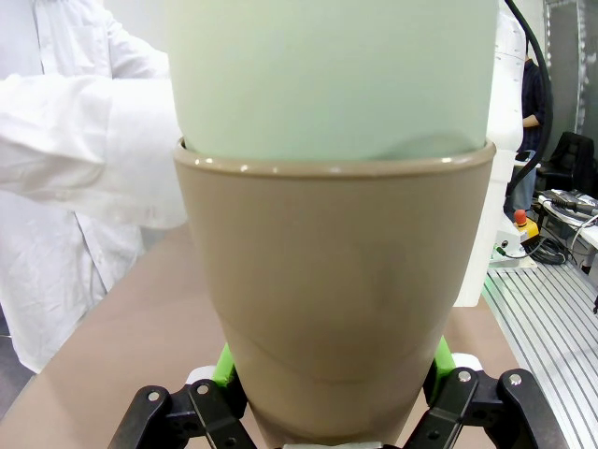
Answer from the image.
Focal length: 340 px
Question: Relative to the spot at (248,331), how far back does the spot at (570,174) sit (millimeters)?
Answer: 2018mm farther.

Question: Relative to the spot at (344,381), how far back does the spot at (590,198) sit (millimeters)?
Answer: 812mm farther.

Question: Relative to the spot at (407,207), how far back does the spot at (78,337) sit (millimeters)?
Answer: 335mm farther.

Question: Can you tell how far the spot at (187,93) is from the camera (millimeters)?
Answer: Looks like 62mm.

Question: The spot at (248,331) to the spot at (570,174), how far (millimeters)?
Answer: ~3028mm

